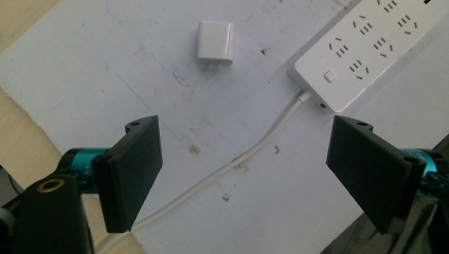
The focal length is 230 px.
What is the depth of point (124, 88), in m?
0.318
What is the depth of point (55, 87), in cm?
31.9
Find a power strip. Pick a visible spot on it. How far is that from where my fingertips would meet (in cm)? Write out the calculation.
Where the fingertips would meet: pixel (244, 142), depth ~ 11.4 cm
Power strip: pixel (337, 68), depth ~ 28.8 cm
Forward = object depth - fingertip depth = 28.8 - 11.4 = 17.4 cm
Right of the fingertips ~ 13.2 cm
Down from the fingertips ~ -8.2 cm
Distance = sqrt(forward**2 + right**2 + down**2) = sqrt(17.4**2 + 13.2**2 + (-8.2)**2) = 23.3 cm
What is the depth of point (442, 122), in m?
0.316
